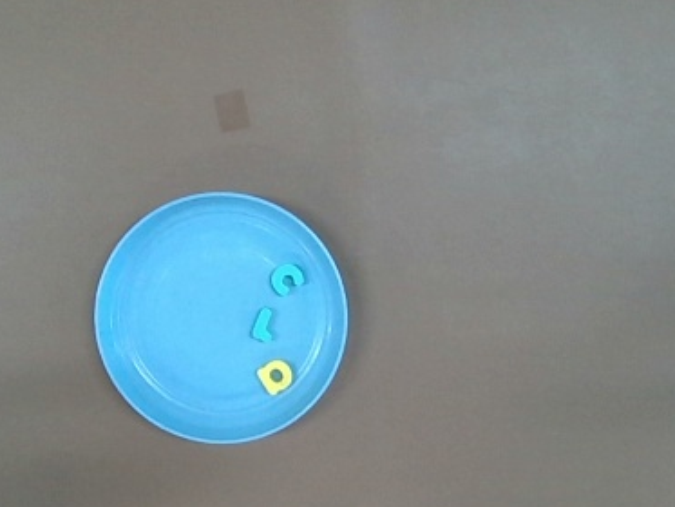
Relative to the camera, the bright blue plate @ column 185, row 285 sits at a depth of 56.1 cm.
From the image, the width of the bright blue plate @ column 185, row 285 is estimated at 19.7 cm.
